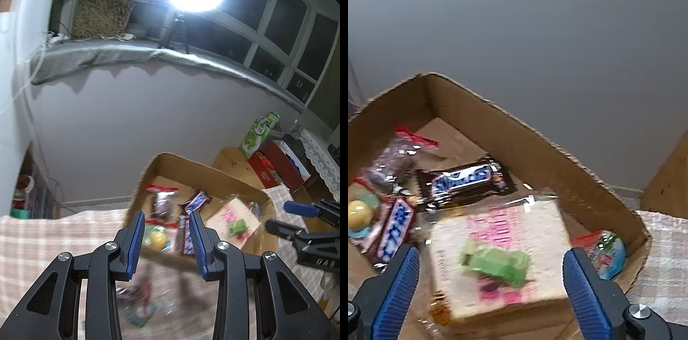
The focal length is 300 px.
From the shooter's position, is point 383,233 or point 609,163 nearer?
point 383,233

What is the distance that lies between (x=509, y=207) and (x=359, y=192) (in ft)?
0.50

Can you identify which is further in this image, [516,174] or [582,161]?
[582,161]

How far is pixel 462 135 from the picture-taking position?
304 mm

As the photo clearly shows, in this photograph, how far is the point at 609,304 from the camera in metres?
0.08

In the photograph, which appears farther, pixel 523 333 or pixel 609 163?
pixel 609 163

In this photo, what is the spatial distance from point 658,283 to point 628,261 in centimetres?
5.5

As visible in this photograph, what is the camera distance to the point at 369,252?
224 millimetres

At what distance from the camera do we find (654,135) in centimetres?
77.4

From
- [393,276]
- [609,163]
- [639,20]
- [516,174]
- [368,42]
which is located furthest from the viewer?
[609,163]

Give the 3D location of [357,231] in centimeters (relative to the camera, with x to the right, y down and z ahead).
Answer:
(-14.0, 5.4, 23.1)

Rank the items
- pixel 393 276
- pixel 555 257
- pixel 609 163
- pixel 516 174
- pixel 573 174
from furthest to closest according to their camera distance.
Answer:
pixel 609 163, pixel 516 174, pixel 573 174, pixel 555 257, pixel 393 276

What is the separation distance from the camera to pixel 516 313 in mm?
212

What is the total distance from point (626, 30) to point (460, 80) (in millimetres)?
408

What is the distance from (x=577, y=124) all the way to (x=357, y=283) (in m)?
0.71

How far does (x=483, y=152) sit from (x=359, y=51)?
0.58 metres

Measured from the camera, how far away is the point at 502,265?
0.636 feet

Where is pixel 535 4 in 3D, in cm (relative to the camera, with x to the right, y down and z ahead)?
(4.0, -31.9, 51.4)

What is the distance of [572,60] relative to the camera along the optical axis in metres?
0.62

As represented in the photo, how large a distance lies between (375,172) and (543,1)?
45.6 centimetres

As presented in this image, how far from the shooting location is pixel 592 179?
0.721 ft

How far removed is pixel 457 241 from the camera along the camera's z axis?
206mm

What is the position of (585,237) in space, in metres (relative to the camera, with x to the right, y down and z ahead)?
(0.057, 0.056, 0.240)
